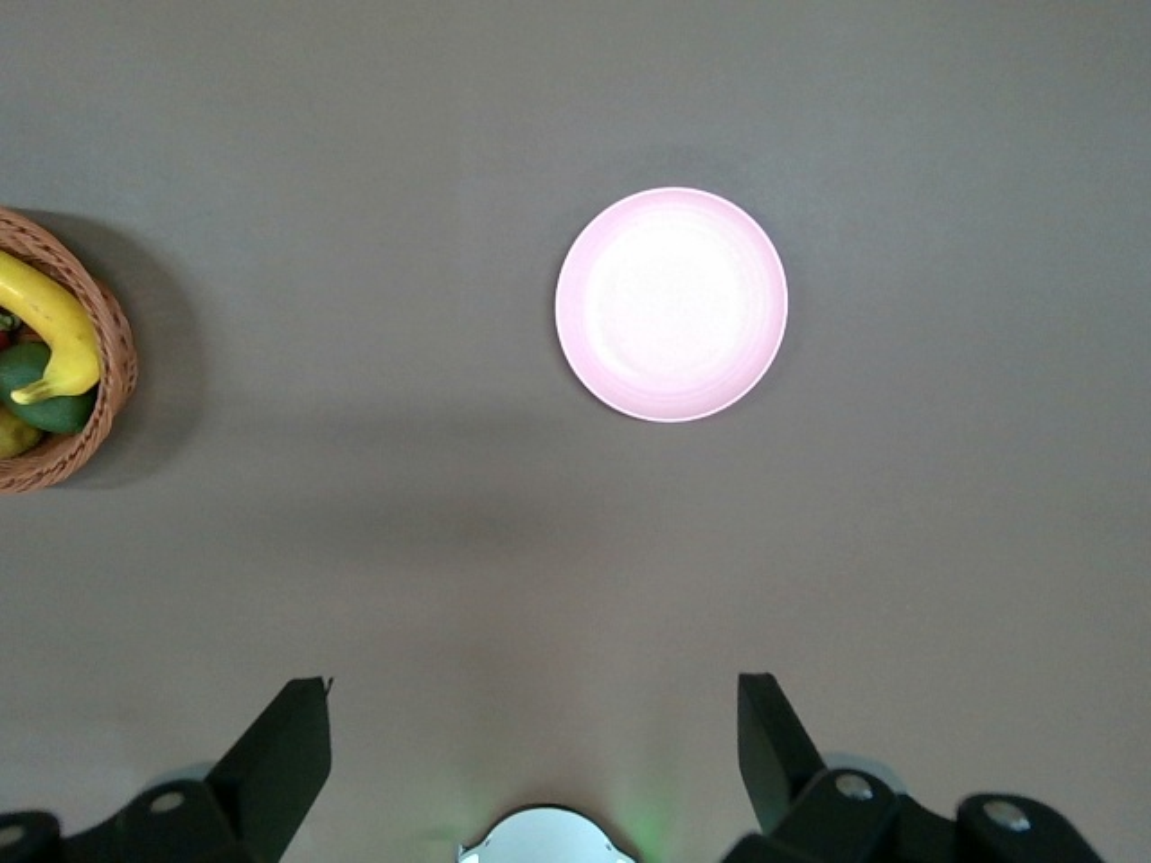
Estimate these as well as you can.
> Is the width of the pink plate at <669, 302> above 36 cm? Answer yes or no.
no
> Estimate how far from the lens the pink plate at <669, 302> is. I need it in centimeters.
60.4
